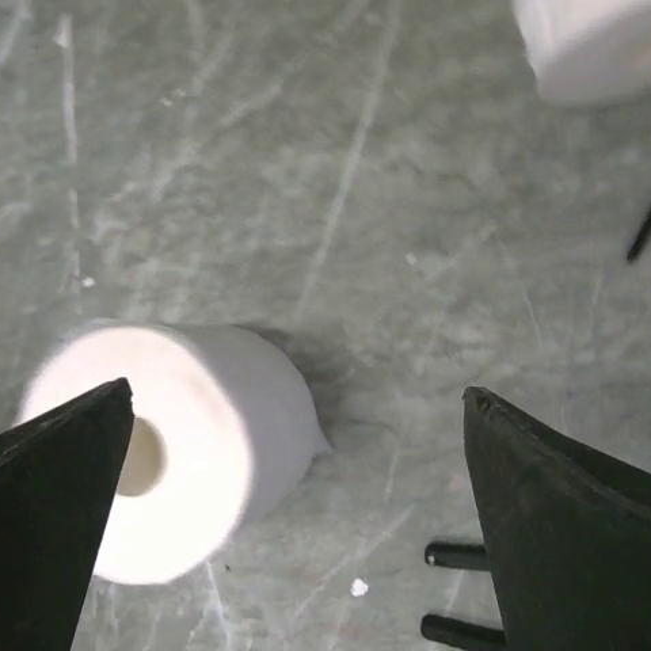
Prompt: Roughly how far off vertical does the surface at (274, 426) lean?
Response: 2°

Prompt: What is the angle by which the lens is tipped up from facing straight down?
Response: 14°

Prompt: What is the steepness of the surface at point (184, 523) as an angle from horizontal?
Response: 2°

